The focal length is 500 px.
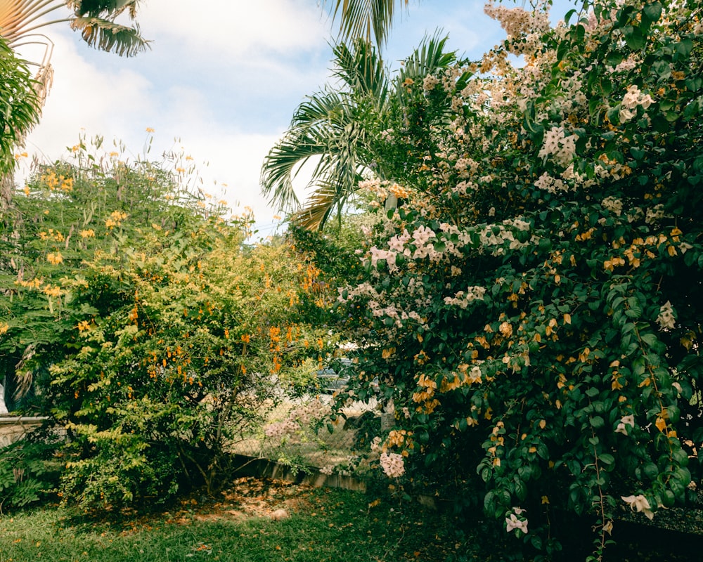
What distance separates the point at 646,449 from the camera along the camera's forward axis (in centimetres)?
219

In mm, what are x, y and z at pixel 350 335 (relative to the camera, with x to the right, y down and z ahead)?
(-11, 574, 5258)

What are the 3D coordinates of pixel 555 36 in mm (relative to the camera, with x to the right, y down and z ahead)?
(1319, -1578, 3223)

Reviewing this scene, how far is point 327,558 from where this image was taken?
437 centimetres

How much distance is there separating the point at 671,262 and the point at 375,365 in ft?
6.41

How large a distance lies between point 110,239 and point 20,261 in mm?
960

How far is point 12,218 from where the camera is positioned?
5.88 meters

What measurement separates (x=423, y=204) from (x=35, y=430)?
529 centimetres

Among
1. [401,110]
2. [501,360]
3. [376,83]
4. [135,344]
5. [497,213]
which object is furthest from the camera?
[376,83]

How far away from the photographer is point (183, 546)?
4.58m

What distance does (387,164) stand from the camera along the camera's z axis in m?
4.70

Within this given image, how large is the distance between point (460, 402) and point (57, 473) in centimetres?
594

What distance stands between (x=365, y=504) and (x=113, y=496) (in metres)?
2.74

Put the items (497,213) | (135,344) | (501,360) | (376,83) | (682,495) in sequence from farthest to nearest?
(376,83), (135,344), (497,213), (501,360), (682,495)

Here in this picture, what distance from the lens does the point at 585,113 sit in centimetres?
300

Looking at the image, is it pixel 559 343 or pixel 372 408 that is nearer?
pixel 559 343

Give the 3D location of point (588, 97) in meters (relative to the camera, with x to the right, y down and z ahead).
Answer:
(1.36, -1.05, 2.86)

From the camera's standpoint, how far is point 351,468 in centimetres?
467

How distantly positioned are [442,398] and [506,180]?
151 centimetres

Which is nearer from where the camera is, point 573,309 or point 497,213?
point 573,309

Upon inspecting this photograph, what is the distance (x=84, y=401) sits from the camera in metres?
5.35

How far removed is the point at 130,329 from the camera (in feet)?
16.6

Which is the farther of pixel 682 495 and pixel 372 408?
pixel 372 408
